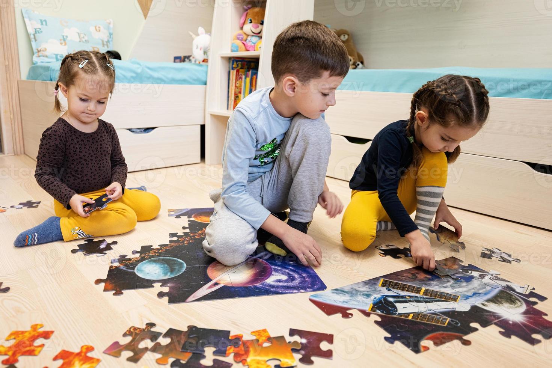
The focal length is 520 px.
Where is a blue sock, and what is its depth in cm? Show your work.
Pixel: (41, 233)
Endpoints: (13, 244), (60, 226)
Size in the image = sqrt((60 - 13)**2 + (244 - 226)**2) = 50 px
Actual size ~ 15.5 cm
Depth = focal length * actual size / size in the image = 520 * 15.5 / 50 = 161.2 cm
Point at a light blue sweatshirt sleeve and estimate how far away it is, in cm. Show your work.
Pixel: (239, 170)
Endpoints: (235, 109), (252, 226)
Size in the image = sqrt((252 - 235)**2 + (226 - 109)**2) = 118 px
Actual size ~ 34.8 cm
Depth = focal length * actual size / size in the image = 520 * 34.8 / 118 = 153.4 cm
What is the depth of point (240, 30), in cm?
270.6
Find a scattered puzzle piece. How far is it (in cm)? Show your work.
Pixel: (134, 343)
Endpoints: (109, 355), (160, 332)
Size in the image = sqrt((160 - 109)**2 + (355 - 332)**2) = 56 px
Actual size ~ 12.5 cm
Depth = focal length * actual size / size in the image = 520 * 12.5 / 56 = 116.1 cm
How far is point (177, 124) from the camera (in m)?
2.70
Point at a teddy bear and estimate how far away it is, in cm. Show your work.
Pixel: (249, 30)
Endpoints: (243, 50), (257, 8)
Size in the image = sqrt((257 - 243)**2 + (50 - 8)**2) = 44 px
Actual size ~ 22.7 cm
Depth = focal length * actual size / size in the image = 520 * 22.7 / 44 = 268.3 cm
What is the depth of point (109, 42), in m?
2.98
